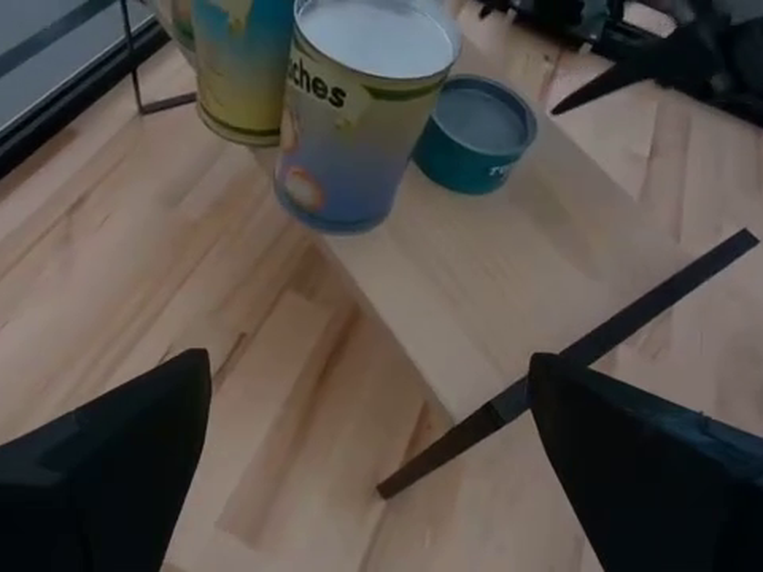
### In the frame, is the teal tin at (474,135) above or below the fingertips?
above

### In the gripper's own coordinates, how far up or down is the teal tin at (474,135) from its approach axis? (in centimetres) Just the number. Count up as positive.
3.9

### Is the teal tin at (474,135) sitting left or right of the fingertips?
right

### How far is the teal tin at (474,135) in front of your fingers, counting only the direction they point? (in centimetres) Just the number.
20.9

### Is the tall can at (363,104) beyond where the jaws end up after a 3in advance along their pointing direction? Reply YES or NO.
YES

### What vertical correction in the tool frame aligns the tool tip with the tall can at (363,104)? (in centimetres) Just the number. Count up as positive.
5.5

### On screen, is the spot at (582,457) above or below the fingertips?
below

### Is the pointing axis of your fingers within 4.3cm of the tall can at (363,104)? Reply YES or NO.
NO

